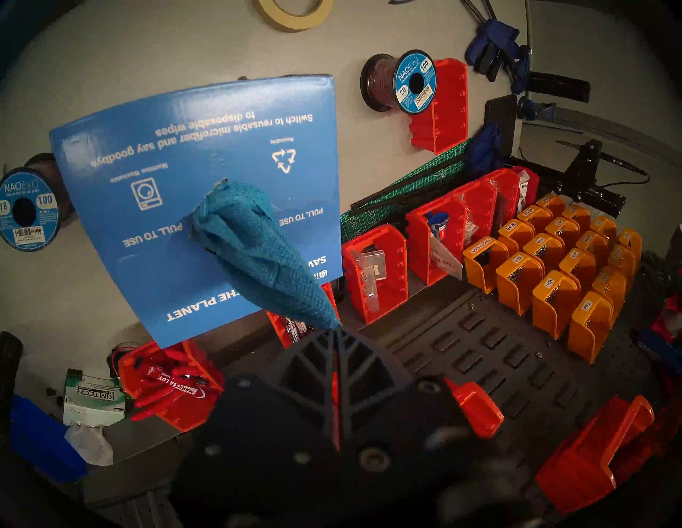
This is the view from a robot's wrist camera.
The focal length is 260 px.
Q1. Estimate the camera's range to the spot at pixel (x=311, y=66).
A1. 0.363 metres

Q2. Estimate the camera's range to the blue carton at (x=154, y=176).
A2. 0.144 metres

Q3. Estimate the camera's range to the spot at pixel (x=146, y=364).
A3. 0.305 metres

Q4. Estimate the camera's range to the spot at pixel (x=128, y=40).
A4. 0.229 metres

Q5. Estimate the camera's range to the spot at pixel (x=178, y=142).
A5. 0.143 metres

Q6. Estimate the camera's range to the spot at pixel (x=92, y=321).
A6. 0.364 metres

